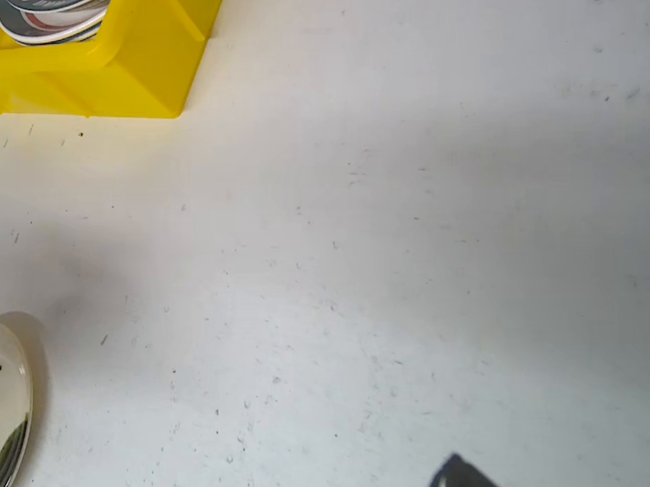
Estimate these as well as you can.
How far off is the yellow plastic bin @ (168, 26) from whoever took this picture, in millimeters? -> Looking through the camera, the yellow plastic bin @ (168, 26) is about 319mm away.
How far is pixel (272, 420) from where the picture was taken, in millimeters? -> The depth of pixel (272, 420) is 261mm.
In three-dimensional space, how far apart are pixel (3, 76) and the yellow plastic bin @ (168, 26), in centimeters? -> The actual distance between pixel (3, 76) and the yellow plastic bin @ (168, 26) is close to 15.3cm.
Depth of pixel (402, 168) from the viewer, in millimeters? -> From the lens, pixel (402, 168) is about 282mm away.
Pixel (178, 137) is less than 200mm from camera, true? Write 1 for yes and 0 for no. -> 0
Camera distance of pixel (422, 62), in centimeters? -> Pixel (422, 62) lies at roughly 30.0cm from the camera.
